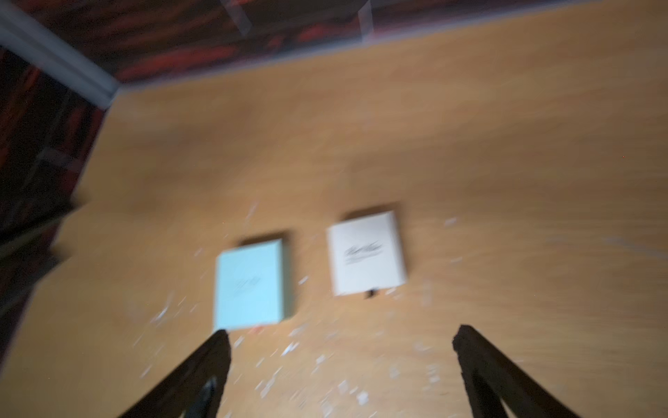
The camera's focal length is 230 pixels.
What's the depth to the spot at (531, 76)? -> Roughly 33 cm.
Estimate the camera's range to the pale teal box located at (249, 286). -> About 30 cm.
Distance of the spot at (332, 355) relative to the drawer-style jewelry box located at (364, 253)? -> Just about 12 cm.
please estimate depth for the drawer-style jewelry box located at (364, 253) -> The camera is 28 cm from the drawer-style jewelry box located at (364, 253).
